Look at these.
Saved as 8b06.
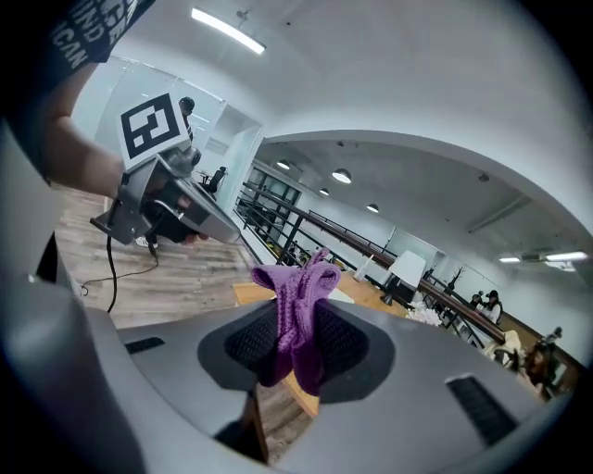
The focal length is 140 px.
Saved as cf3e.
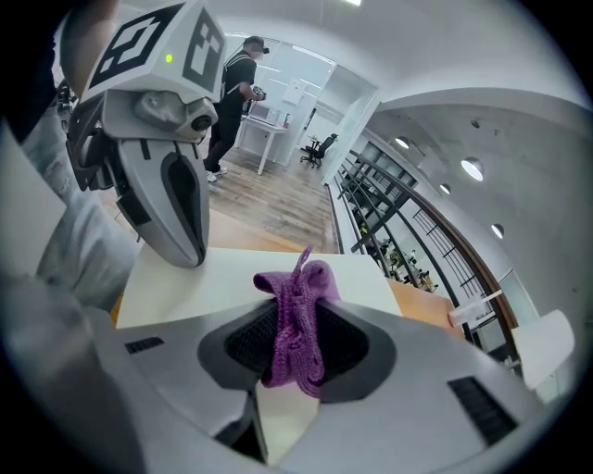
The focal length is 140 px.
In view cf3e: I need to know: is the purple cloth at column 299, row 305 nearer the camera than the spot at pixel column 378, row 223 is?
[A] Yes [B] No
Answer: [A]
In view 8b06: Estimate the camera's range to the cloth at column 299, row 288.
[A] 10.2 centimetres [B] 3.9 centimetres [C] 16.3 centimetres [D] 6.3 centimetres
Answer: [A]
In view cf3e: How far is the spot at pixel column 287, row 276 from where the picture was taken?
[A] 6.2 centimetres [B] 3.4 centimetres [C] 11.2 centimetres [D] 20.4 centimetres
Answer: [C]
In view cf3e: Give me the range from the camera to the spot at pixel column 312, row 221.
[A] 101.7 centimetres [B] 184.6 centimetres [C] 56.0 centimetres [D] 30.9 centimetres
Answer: [B]
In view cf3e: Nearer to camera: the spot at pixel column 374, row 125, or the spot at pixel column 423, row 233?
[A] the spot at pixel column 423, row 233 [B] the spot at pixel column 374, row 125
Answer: [B]
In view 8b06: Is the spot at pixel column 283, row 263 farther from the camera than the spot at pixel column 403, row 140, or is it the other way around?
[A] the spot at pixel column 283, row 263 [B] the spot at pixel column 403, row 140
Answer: [A]
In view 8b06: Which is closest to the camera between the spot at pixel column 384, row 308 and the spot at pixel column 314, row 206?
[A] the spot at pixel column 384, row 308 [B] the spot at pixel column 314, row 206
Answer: [A]
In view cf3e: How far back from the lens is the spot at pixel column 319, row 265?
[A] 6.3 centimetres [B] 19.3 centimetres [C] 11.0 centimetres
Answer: [C]
